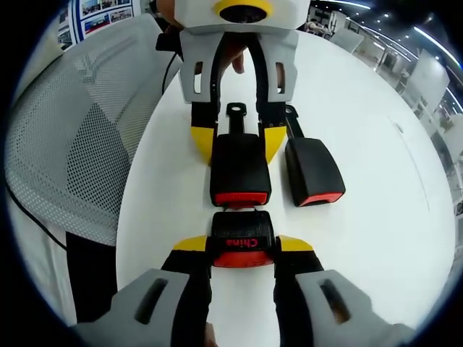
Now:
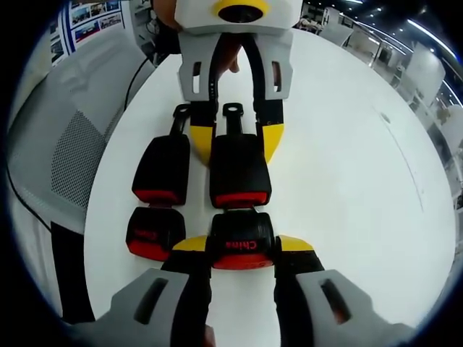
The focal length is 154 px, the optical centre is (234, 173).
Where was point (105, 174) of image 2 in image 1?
[142, 165]
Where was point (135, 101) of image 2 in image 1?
[169, 88]
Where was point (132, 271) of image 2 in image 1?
hidden
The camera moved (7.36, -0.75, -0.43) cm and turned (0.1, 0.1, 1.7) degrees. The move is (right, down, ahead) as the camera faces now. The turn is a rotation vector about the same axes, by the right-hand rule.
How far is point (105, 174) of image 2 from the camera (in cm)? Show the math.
Same point in image 1: (142, 165)
Lens distortion: too large to triangulate
Depth by eye: about 15.4 cm
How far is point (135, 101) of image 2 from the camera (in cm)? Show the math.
Same point in image 1: (169, 88)
Lens distortion: too large to triangulate
Depth by eye: about 23.5 cm
